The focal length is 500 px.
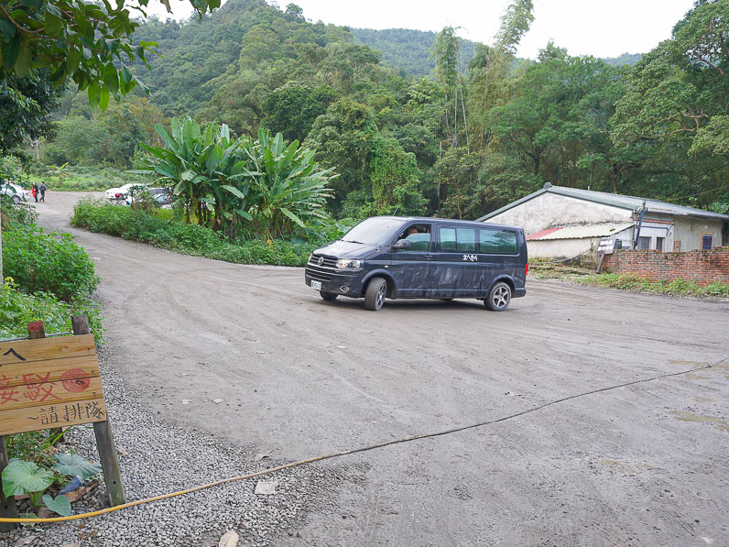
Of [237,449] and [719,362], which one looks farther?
[719,362]

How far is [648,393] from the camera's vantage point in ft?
18.1

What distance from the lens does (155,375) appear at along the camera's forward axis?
520 cm

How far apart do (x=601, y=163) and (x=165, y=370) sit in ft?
132

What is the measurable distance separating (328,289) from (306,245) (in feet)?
38.5

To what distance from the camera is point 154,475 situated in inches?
126

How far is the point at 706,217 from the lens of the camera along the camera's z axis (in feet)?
88.9

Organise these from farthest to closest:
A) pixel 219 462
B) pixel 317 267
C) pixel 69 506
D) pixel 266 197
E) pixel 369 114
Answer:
pixel 369 114 → pixel 266 197 → pixel 317 267 → pixel 219 462 → pixel 69 506

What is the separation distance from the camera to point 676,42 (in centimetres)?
2922

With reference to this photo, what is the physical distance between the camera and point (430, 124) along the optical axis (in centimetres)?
4595

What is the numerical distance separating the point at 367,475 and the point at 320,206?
1969 centimetres

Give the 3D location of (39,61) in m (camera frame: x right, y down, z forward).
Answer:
(-2.04, -1.33, 3.05)

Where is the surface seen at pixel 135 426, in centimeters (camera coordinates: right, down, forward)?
(-184, 122, 393)

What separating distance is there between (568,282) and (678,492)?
1815cm

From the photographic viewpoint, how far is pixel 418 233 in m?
10.4

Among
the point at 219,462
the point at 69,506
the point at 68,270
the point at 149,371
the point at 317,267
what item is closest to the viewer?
the point at 69,506

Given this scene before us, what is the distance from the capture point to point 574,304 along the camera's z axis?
13859 millimetres

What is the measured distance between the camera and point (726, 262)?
1654 cm

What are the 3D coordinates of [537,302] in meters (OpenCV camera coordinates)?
(4.72, 0.80, 13.93)

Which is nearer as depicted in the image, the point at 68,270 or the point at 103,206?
the point at 68,270

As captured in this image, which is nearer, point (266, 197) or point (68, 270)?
point (68, 270)

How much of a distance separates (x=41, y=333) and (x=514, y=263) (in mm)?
10574

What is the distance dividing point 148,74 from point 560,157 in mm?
54711
